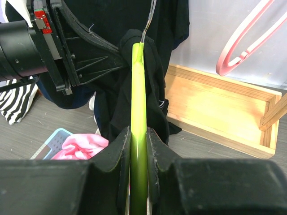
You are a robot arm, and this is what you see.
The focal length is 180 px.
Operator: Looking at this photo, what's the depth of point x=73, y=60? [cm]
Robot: About 21 cm.
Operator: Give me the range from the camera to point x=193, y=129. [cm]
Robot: About 56 cm.
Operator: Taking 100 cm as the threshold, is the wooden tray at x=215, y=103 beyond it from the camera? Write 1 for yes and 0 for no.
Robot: 0
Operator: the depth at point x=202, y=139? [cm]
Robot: About 57 cm.
